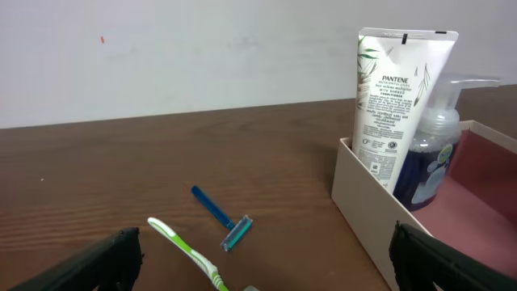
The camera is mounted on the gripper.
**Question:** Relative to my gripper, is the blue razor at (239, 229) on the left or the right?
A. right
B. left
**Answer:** B. left

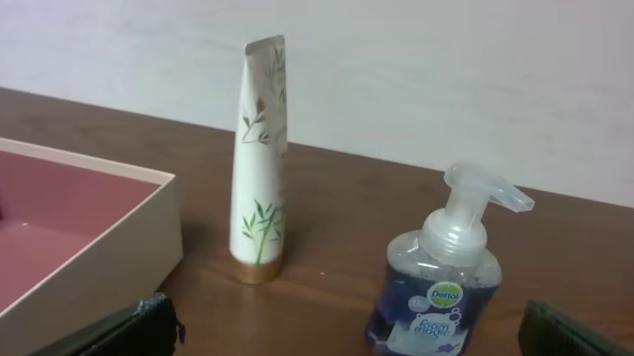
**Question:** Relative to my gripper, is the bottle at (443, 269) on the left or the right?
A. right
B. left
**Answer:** A. right

